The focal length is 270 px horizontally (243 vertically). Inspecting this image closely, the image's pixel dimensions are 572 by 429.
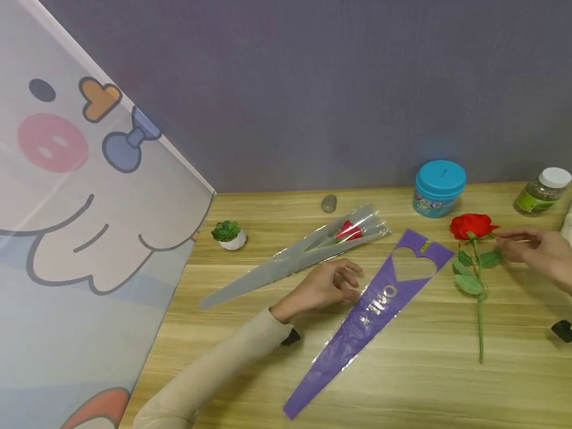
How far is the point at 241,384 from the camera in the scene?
0.476m

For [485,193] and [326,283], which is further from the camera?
[485,193]

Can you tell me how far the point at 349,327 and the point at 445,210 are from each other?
13.35 inches

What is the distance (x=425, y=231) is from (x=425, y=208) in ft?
0.189

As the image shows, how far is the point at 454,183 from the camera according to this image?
0.502 meters

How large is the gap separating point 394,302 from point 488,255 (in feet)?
0.707

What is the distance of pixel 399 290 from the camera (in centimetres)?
50.1

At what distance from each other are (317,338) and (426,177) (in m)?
0.410

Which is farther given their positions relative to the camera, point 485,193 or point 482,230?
point 485,193

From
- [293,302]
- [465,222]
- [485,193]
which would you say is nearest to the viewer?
[293,302]

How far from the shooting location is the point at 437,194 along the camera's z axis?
51.9 centimetres

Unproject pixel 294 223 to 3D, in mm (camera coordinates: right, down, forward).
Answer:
(22, 23, 665)

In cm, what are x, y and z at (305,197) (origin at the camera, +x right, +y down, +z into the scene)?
(5.3, -4.9, 71.2)

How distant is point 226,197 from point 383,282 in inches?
19.49

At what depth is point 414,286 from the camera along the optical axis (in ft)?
1.633

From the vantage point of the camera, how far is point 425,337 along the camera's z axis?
0.441 meters

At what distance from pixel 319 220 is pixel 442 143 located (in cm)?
32.1

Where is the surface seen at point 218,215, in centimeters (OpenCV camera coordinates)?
(-18.0, 0.2, 75.7)

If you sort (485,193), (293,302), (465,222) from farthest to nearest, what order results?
(485,193), (465,222), (293,302)

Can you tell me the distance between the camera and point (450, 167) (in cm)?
49.9

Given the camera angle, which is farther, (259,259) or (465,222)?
(259,259)

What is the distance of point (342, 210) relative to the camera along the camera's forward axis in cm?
65.1

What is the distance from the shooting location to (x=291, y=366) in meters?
0.480
